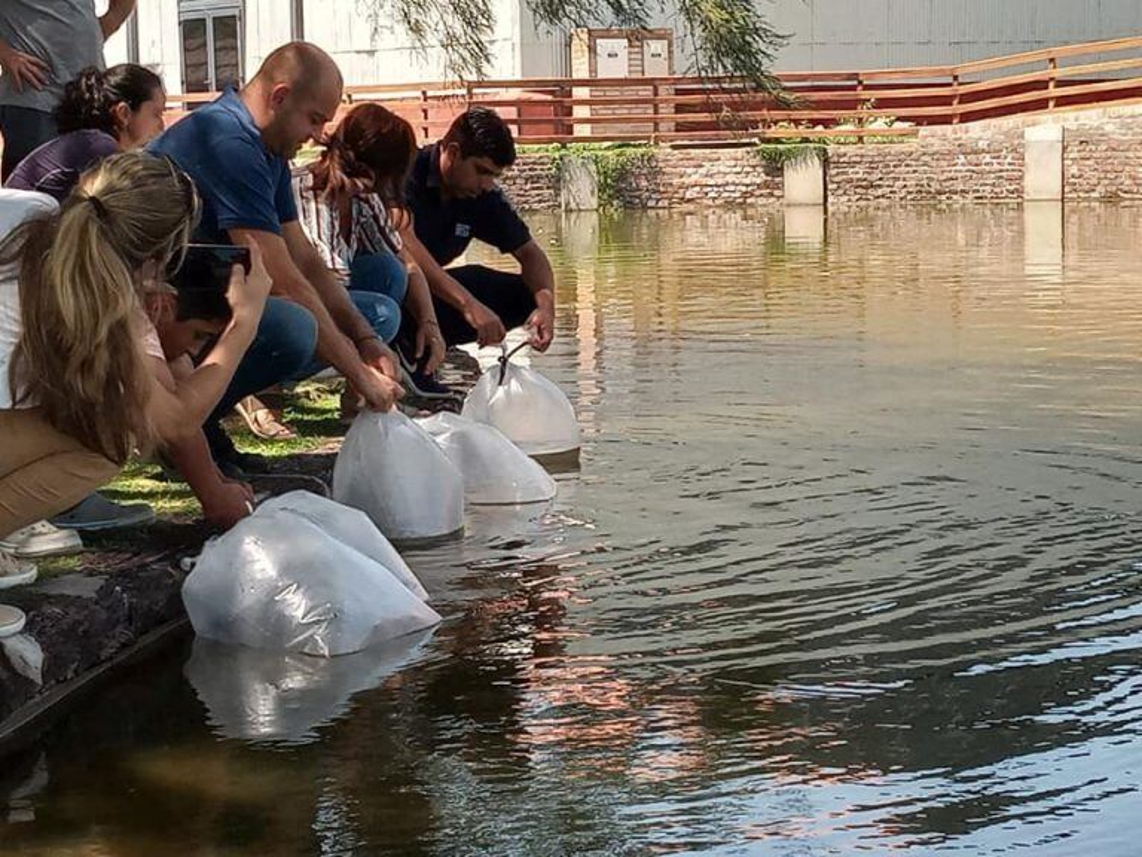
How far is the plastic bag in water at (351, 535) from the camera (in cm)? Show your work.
Opposite edges: (261, 502), (428, 596)
Physical size ≈ 43.0 cm
Size in the image = √((428 - 261)² + (596 - 502)²) = 192 px
Focal length ≈ 2080 px
Depth = focal length × physical size / size in the image = 2080 × 43.0 / 192 = 465.8 cm
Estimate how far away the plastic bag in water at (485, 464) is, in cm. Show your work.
Opposite edges: (422, 418), (529, 504)
Physical size ≈ 39.9 cm
Size in the image = √((529 - 422)² + (504 - 418)²) = 137 px
Depth = focal length × physical size / size in the image = 2080 × 39.9 / 137 = 605.8 cm
